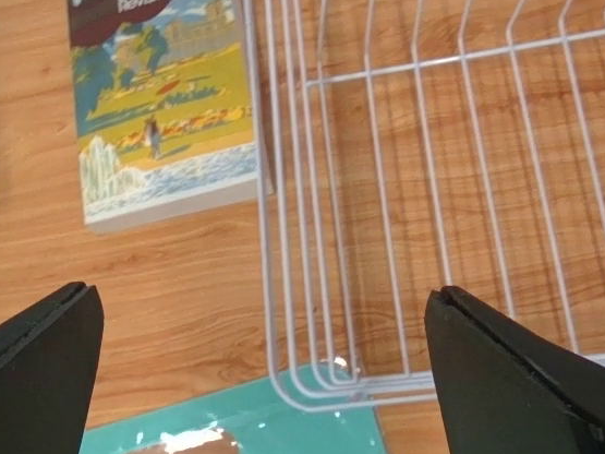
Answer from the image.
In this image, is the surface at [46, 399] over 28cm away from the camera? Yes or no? no
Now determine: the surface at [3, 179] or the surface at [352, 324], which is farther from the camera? the surface at [3, 179]
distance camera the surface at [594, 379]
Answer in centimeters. 9cm
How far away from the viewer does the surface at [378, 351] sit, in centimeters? 43cm
